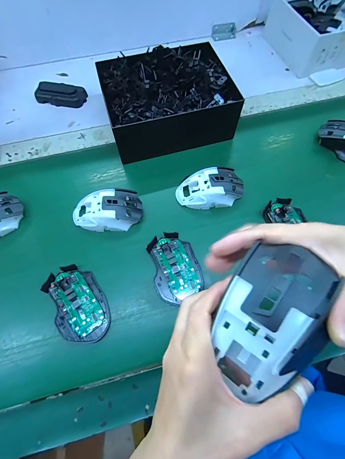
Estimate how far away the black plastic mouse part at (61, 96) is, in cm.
52.1
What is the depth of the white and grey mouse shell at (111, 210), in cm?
39.7
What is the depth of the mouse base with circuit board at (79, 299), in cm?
34.6
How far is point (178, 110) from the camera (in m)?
0.410
